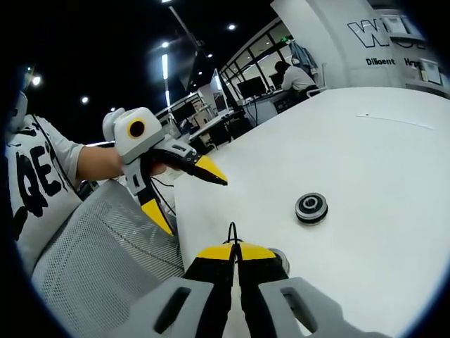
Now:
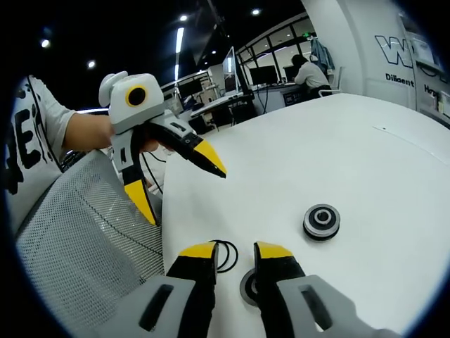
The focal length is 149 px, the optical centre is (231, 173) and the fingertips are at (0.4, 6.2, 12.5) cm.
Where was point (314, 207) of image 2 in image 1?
[303, 197]
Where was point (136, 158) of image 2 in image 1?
[147, 181]
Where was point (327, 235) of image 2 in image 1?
[317, 217]
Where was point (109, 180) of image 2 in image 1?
[126, 204]
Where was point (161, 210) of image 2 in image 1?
[176, 223]
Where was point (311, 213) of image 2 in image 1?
[300, 202]
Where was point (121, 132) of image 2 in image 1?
[130, 162]
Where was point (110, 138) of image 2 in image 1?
[121, 168]
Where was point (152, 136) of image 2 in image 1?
[158, 160]
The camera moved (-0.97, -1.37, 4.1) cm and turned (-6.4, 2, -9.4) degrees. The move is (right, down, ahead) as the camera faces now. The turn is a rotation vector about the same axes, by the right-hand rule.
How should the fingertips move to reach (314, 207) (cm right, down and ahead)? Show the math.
Match in image 1: (303, 197)
Lens distortion: too large to triangulate
Depth by eye ≈ 14.7 cm
Right of the camera ≈ 9.4 cm
Down from the camera ≈ 3.9 cm
Offset = (right, down, depth) - fingertips = (9.4, 3.9, 14.7) - (0.4, 6.2, 12.5) = (9.0, -2.3, 2.2) cm
Between the fingers? no
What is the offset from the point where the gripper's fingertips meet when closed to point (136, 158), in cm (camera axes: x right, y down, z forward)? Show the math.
Match in image 1: (147, 181)
Lens distortion: too large to triangulate
Depth by eye ≈ 14.6 cm
Right of the camera ≈ -11.0 cm
Down from the camera ≈ -1.7 cm
Offset = (right, down, depth) - fingertips = (-11.0, -1.7, 14.6) - (0.4, 6.2, 12.5) = (-11.4, -7.9, 2.1) cm
Between the fingers? no
